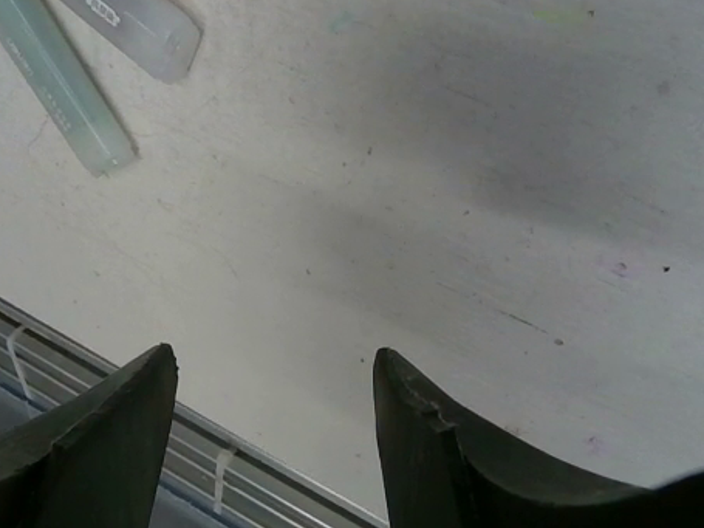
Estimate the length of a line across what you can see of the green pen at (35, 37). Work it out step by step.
Physical size ≈ 2.1 cm
Opposite edges: (9, 55), (57, 23)
Size in the image = √((57 - 9)² + (55 - 23)²) = 58 px
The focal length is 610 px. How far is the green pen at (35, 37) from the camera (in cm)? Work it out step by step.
Distance from the camera = focal length × physical size / size in the image = 610 × 2.1 / 58 = 22.1 cm
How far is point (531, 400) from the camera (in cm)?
21.3
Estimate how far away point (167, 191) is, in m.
0.24
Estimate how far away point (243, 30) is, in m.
0.18
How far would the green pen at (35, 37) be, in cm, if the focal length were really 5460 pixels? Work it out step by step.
Distance from the camera = focal length × physical size / size in the image = 5460 × 2.1 / 58 = 197.7 cm
